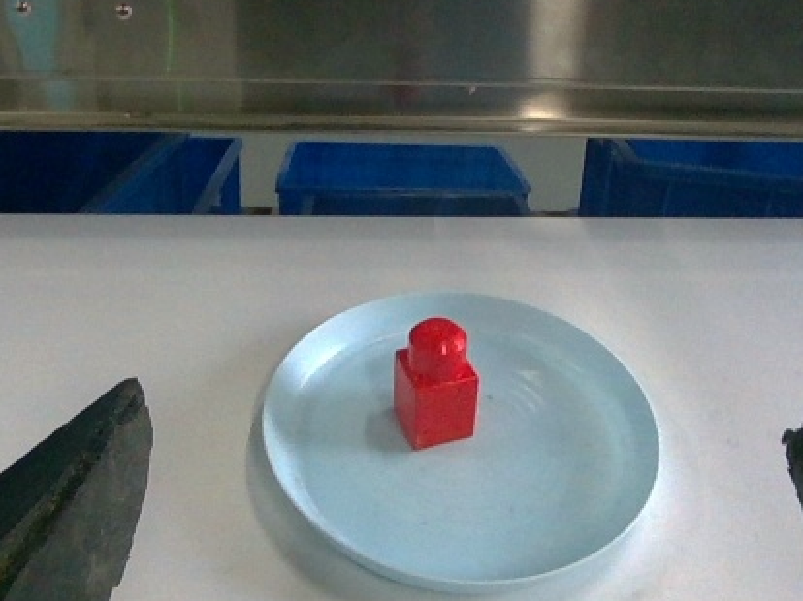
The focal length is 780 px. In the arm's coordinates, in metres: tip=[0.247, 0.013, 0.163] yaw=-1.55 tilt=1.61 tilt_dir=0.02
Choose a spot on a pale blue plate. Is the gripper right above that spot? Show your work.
Pale blue plate: at (561, 483)
Going straight down, the gripper lands: below the image
Gap right in the image ≈ 0.064 m
Gap up in the image ≈ 0.175 m
Image right, in the arm's axes = (cos(yaw), sin(yaw)) = (cos(-1.55), sin(-1.55)) = (0.021, -1.000)
Image up, in the arm's axes = (-sin(yaw), cos(yaw)) = (1.000, 0.021)
Move = gap right × image right + gap up × image up = 0.064 × (0.021, -1.000) + 0.175 × (1.000, 0.021) = (0.176, -0.060) m
Goal = tip + move = (0.247, 0.013) + (0.176, -0.060) = (0.423, -0.047) m
Length of the move = √(0.176² + (-0.060)²) = 0.186 m
Lined up (within 0.02 m)? 0.186 ≥ 0.02, so no
